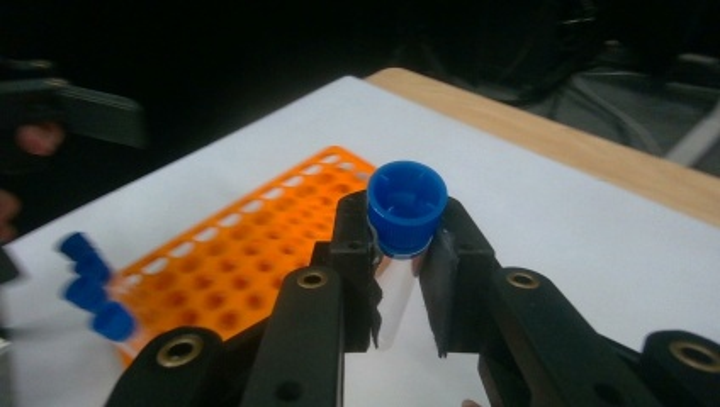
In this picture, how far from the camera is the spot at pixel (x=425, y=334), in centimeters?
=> 27.4 cm.
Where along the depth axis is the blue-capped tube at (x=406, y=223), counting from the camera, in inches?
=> 3.1 in.
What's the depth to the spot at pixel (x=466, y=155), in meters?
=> 0.417 m.
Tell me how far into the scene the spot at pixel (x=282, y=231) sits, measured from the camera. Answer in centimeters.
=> 30.3 cm.
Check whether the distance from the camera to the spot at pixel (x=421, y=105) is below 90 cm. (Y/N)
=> Y.
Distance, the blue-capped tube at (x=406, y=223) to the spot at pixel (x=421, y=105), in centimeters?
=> 49.2 cm.
